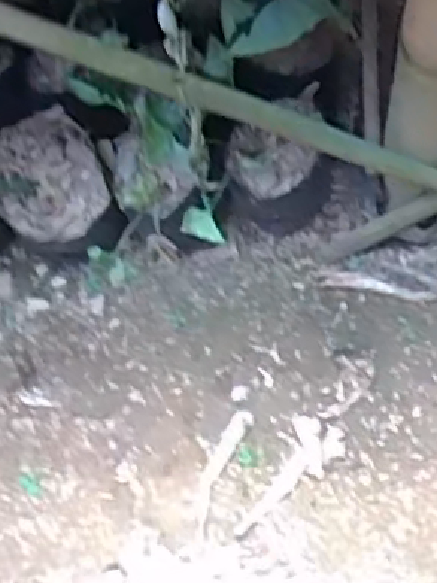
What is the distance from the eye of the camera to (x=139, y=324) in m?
0.933

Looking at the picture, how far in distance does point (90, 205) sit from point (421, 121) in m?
0.342

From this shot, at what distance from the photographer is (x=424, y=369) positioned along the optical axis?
2.923ft

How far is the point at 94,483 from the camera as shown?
2.903ft

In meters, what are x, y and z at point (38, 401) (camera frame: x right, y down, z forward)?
(-0.193, 0.116, 0.924)

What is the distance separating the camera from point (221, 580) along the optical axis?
32.73 inches

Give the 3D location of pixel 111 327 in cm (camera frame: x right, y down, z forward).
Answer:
(-11.7, 3.7, 93.5)

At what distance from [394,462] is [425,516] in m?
0.057

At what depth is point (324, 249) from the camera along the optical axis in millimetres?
932

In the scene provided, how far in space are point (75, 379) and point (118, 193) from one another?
0.691 feet

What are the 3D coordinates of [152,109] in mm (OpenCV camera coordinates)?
(-66, -184, 832)

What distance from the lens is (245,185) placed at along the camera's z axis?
85.5 centimetres

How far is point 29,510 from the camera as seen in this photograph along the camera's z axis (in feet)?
2.882

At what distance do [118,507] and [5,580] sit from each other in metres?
0.124

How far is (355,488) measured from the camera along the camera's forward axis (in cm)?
85.5

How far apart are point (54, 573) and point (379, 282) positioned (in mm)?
441

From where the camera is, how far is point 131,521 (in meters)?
0.864
